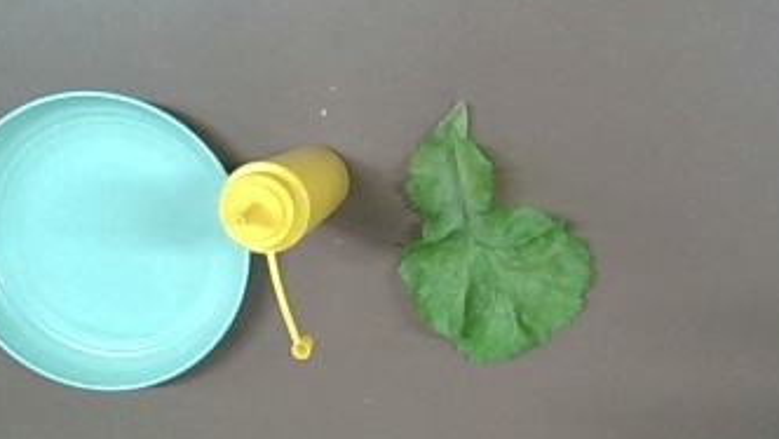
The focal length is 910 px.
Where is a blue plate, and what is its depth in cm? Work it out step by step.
Location: (97, 266)
Edges: (53, 97), (136, 386)
Span in pixels = sqrt((136 - 53)^2 + (386 - 97)^2) = 301 px
Actual span: about 19.6 cm
Depth = focal length * actual span / span in pixels = 910 * 19.6 / 301 = 59.3 cm
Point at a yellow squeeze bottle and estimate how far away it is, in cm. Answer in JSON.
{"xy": [275, 200], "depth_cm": 45.3}
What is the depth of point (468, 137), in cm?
59.3
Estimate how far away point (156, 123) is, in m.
0.58
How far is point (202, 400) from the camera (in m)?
0.64
